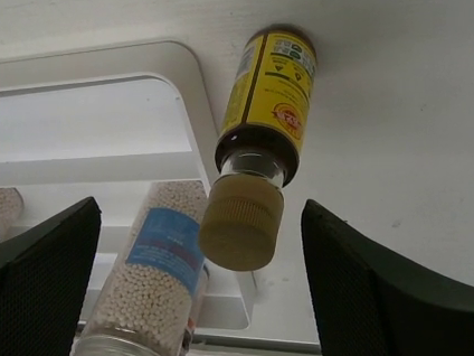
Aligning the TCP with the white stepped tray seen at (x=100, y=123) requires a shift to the left.
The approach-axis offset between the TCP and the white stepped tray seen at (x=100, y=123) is 0.144 m.
